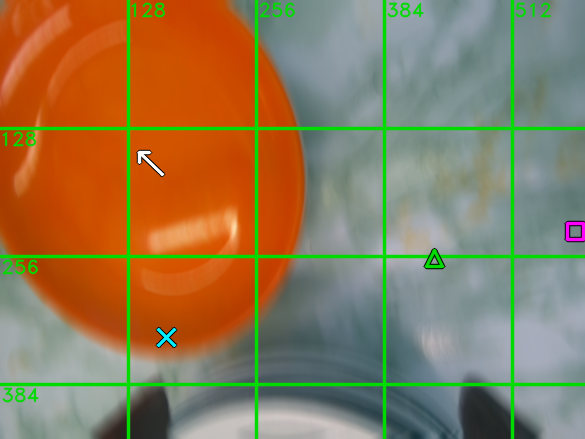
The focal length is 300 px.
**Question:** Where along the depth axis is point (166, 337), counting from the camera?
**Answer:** About 0.145 meters

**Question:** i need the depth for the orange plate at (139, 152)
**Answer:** About 0.146 meters

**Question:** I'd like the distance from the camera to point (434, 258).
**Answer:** About 0.137 meters

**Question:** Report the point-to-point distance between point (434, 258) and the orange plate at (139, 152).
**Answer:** About 0.146 meters

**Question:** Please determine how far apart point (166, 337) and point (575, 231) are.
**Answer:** About 0.190 meters

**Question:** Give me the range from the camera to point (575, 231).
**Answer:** About 0.122 meters

